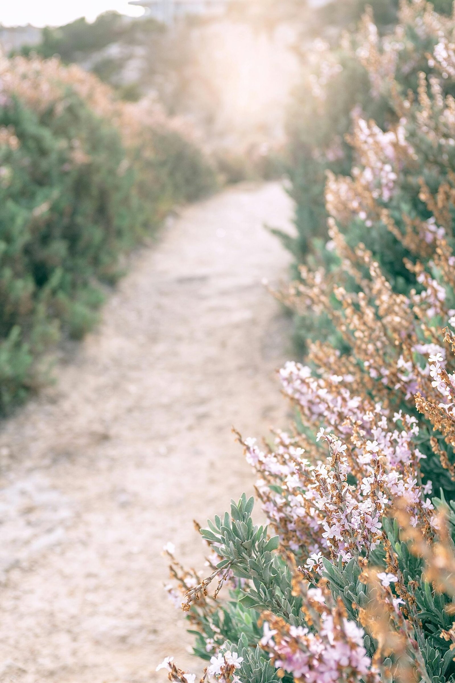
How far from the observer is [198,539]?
339 centimetres

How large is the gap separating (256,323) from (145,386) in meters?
1.66

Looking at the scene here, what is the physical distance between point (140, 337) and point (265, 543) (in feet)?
17.0

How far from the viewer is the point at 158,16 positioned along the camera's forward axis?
5109 cm

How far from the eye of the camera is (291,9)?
3444cm

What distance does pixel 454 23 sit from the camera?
430cm

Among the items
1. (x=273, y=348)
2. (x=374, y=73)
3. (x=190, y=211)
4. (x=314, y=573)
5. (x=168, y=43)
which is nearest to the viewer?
(x=314, y=573)

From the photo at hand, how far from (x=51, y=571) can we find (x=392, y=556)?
2519 millimetres

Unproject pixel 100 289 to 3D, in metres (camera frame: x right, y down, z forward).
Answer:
(-1.68, -0.69, 6.69)

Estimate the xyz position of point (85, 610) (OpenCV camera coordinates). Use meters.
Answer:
(-0.81, 1.54, 2.90)

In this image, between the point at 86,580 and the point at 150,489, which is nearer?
the point at 86,580

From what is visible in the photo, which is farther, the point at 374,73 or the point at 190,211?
the point at 190,211

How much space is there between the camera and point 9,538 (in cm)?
337

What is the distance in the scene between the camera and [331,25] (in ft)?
99.7

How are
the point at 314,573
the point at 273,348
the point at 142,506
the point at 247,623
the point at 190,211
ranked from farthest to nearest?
the point at 190,211 → the point at 273,348 → the point at 142,506 → the point at 247,623 → the point at 314,573

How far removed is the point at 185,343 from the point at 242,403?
5.45ft

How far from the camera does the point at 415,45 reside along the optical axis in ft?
15.2

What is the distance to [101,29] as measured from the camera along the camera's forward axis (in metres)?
35.6

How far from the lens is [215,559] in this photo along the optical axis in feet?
6.58

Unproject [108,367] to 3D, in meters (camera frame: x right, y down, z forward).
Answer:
(-1.34, 0.29, 5.71)

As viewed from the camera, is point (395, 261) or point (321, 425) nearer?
point (321, 425)

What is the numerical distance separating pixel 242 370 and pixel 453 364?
362 centimetres

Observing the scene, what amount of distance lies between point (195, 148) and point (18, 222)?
10882 millimetres
